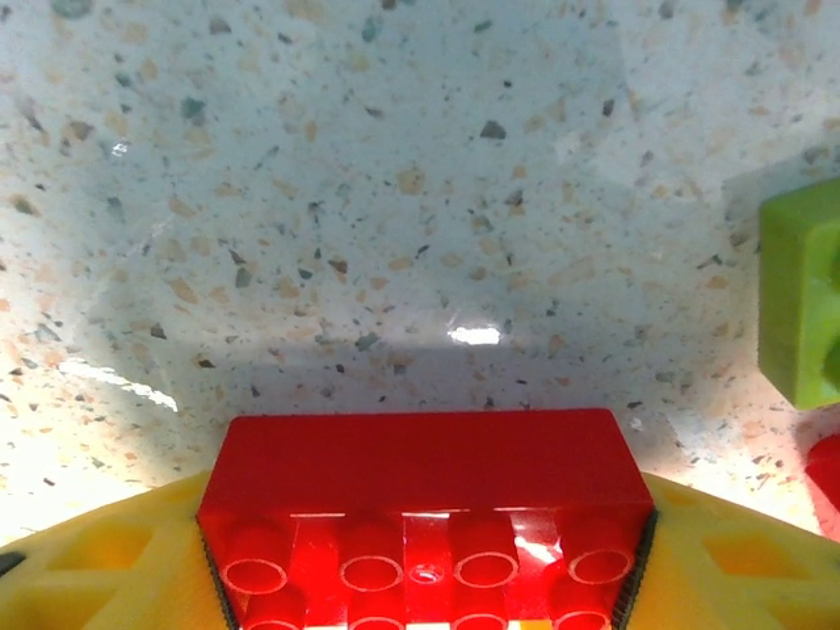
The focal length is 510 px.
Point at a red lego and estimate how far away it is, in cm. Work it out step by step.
Pixel: (477, 519)
Endpoints: (198, 519), (646, 519)
Apparent size = 646 - 198 = 448 px
Real size ≈ 6.2 cm
Depth = focal length × real size / apparent size = 510 × 6.2 / 448 = 7.1 cm
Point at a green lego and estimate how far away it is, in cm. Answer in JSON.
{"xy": [801, 219], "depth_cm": 6.2}
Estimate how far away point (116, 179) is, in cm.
6.3
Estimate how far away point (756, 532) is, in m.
0.067
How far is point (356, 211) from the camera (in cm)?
6.6
